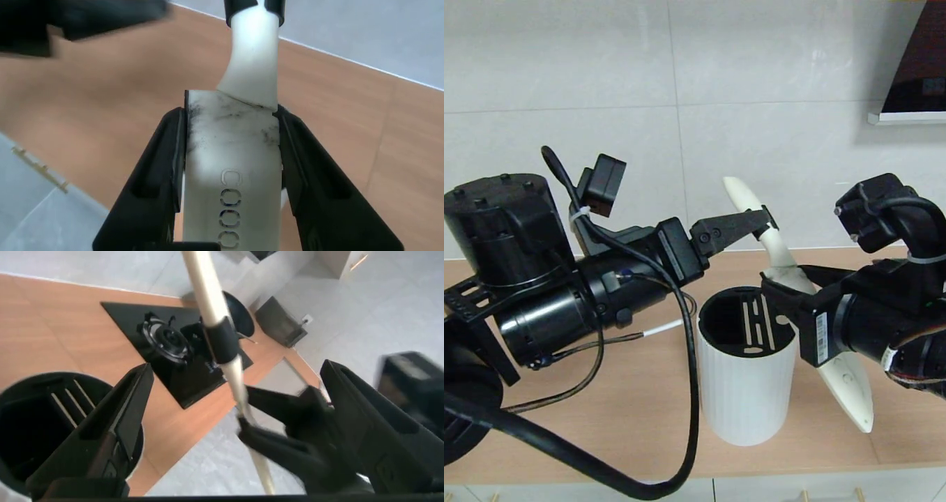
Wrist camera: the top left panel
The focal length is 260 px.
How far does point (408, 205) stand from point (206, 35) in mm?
594

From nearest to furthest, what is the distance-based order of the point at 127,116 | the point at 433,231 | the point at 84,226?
the point at 433,231
the point at 127,116
the point at 84,226

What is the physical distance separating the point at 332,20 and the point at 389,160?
0.309 meters

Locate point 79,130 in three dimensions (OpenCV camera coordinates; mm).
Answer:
(-291, 9, 521)

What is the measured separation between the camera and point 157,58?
26.27 inches

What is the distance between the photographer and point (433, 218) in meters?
0.404

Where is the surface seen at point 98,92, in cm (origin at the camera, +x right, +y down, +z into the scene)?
(-28.4, -7.6, 59.1)

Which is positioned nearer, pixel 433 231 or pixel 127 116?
pixel 433 231

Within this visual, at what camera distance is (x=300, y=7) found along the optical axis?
581mm

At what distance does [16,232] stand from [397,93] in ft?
5.083

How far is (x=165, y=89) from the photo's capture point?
591mm

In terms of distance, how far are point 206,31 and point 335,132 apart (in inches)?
17.71

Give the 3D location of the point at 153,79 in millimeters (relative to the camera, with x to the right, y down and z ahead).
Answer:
(-162, -108, 614)

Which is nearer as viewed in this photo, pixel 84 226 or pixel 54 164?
pixel 54 164

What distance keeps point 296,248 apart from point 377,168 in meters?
0.211

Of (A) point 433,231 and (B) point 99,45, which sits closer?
(A) point 433,231

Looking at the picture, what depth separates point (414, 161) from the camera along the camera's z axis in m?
0.467

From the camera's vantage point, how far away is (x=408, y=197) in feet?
1.392

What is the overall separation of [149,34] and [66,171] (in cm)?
45.0

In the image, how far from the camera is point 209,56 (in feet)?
2.179

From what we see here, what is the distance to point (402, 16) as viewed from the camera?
1.627ft

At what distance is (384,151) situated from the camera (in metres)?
0.481

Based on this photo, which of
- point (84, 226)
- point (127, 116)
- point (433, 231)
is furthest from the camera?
point (84, 226)
